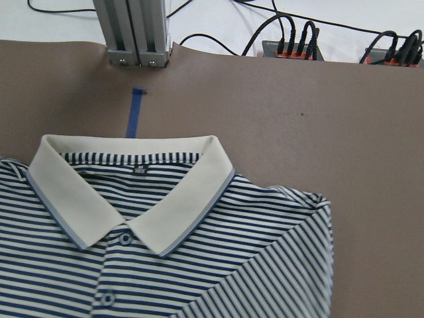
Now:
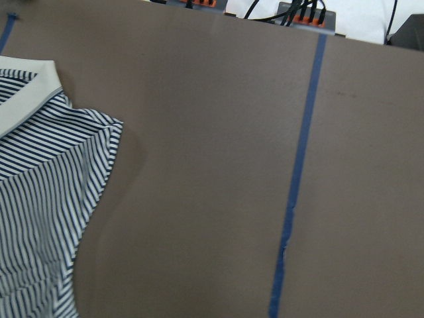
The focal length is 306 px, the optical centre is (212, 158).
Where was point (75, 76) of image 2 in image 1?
[236, 150]
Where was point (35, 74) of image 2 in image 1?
[197, 154]
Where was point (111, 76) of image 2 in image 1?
[279, 143]
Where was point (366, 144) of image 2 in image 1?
out of view
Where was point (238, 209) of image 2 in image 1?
out of view
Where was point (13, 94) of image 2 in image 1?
[176, 183]
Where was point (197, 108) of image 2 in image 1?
[386, 164]
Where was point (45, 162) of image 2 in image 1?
[244, 263]
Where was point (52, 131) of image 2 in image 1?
[237, 221]
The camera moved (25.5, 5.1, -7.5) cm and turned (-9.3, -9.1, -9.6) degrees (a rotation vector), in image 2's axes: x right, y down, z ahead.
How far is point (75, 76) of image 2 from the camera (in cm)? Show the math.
Match in image 1: (236, 150)
Lens distortion: small
With the camera's turn undone = (236, 150) rotated by (9.3, 9.1, 9.6) degrees = (292, 107)
Disparity in x = 292 - 75 = 217 px
Pixels from centre = 292 - 212 = 80 px
Depth = (focal length × move right - pixels from centre × move ahead) / disparity = (306 × 25.5 - 80 × (-7.5)) / 217 = (7803 - (-600)) / 217 = 8403 / 217 = 38.7 cm
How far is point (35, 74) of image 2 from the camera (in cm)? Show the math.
Match in image 1: (197, 154)
Lens distortion: small
With the camera's turn undone = (197, 154) rotated by (9.3, 9.1, 9.6) degrees = (251, 105)
Disparity in x = 251 - 35 = 216 px
Pixels from centre = 251 - 212 = 39 px
Depth = (focal length × move right - pixels from centre × move ahead) / disparity = (306 × 25.5 - 39 × (-7.5)) / 216 = (7803 - (-292.5)) / 216 = 8095.5 / 216 = 37.5 cm
